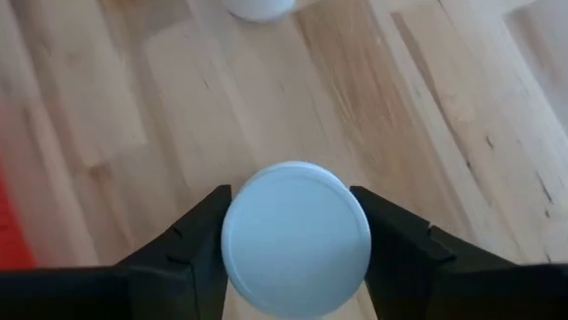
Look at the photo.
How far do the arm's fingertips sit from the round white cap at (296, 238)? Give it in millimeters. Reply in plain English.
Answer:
From the fingertips, the distance to the round white cap at (296, 238) comes to 36 mm.
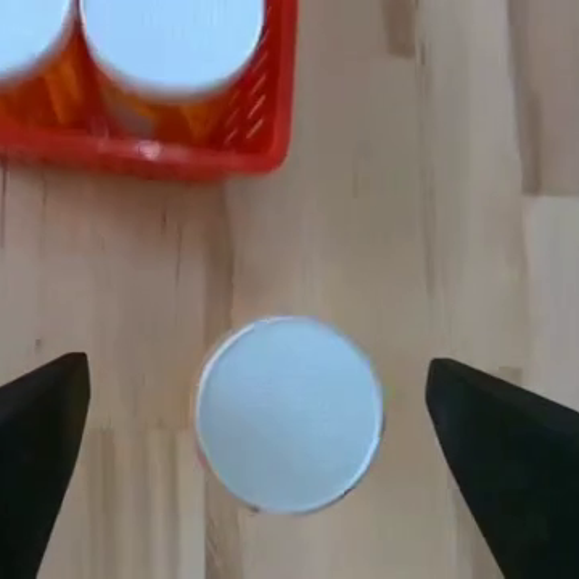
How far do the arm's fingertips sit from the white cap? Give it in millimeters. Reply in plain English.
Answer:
From the fingertips, the distance to the white cap comes to 16 mm.
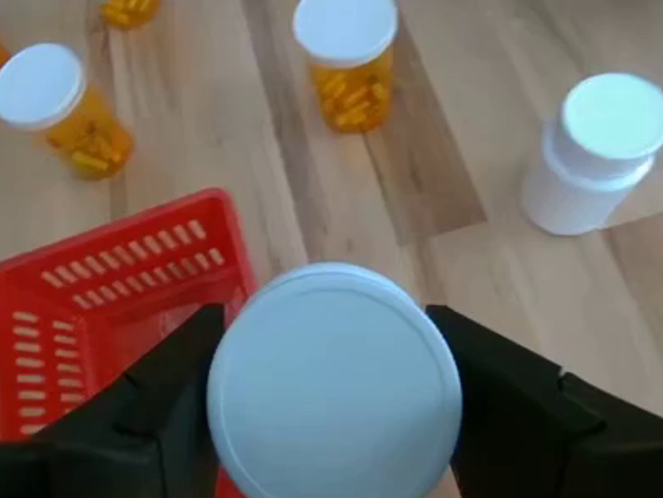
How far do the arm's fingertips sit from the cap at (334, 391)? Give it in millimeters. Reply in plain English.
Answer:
From the fingertips, the distance to the cap at (334, 391) comes to 32 mm.
